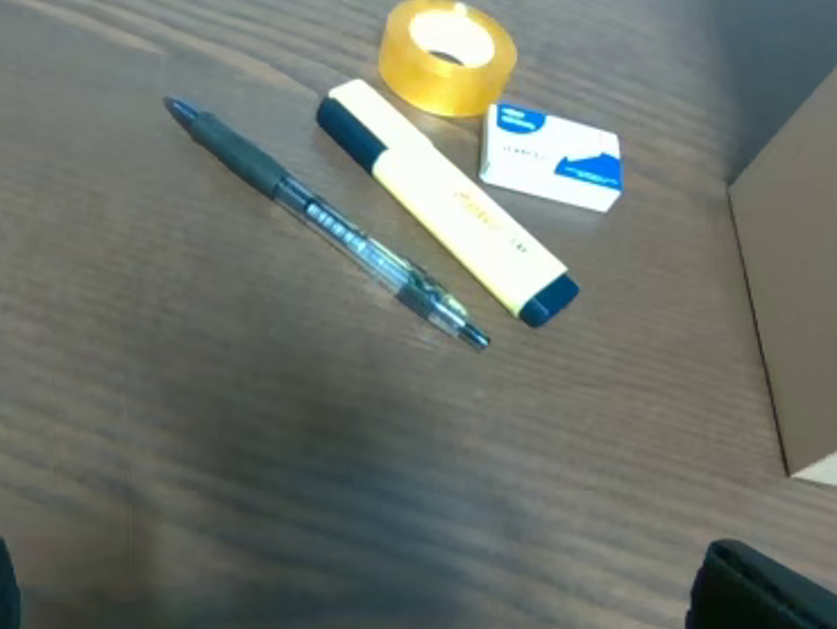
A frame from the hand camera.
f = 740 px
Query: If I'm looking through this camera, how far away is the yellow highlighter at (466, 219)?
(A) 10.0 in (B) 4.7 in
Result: (A) 10.0 in
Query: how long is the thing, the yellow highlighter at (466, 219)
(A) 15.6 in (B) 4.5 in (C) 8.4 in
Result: (B) 4.5 in
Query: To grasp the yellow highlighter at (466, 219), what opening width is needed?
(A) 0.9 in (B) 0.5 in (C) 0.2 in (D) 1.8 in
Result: (A) 0.9 in
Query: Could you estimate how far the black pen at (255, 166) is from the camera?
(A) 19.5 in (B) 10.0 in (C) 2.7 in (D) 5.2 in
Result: (B) 10.0 in
